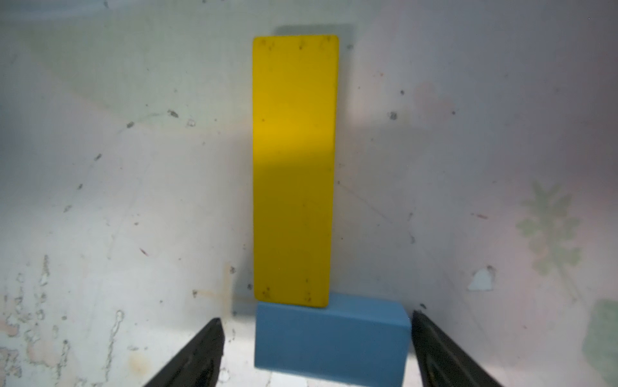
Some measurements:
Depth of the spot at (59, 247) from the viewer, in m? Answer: Approximately 0.110 m.
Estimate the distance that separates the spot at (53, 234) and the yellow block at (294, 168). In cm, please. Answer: I'd say 13.2 cm.
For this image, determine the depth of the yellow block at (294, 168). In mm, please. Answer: The depth is 76 mm.
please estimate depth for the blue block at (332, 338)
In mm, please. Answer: Depth: 83 mm.
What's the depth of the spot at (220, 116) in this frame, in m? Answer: The depth is 0.093 m.
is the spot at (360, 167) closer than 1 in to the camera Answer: no
